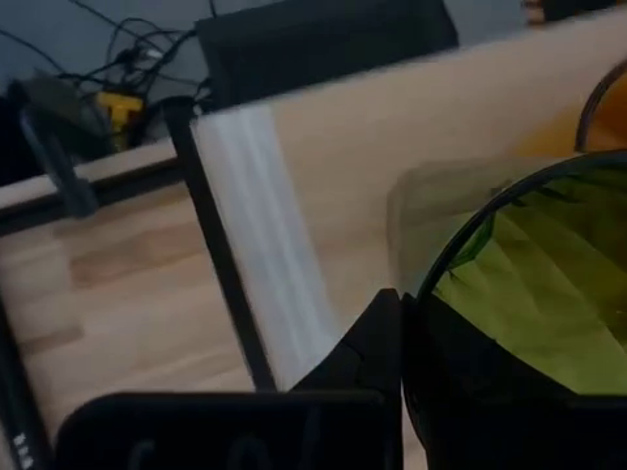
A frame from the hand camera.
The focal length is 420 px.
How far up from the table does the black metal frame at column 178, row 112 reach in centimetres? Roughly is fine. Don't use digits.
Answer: Two centimetres.
